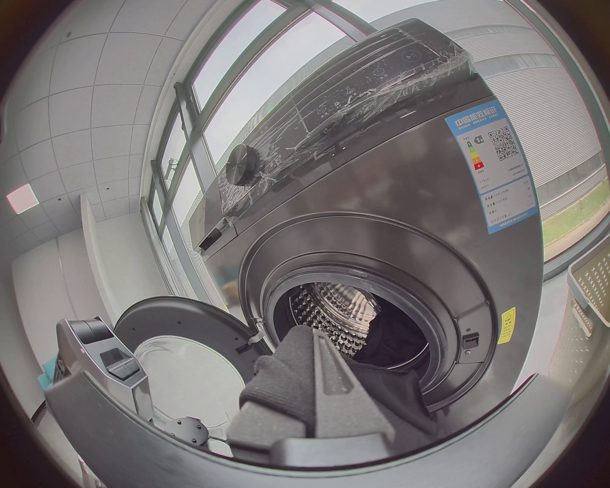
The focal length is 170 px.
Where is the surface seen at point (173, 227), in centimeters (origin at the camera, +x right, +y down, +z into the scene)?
(-196.9, -25.4, 206.5)

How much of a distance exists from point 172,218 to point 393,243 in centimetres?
285.0

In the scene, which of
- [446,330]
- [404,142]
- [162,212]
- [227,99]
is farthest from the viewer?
[162,212]

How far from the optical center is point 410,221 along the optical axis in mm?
137

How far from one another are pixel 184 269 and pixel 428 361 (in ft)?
9.018

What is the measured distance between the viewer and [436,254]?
134 millimetres

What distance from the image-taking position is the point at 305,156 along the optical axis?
0.528 ft

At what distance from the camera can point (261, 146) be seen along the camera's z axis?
0.191m

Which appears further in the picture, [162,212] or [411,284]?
[162,212]

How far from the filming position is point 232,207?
242 mm

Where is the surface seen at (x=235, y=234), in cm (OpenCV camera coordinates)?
(-11.9, -1.7, 26.8)

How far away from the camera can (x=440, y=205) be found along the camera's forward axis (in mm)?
118

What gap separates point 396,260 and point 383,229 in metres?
0.037

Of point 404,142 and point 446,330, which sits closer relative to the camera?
point 404,142

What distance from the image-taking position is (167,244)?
94.31 inches

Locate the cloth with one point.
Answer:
[287,374]

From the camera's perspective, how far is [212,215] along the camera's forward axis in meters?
0.285

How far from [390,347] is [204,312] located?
434mm
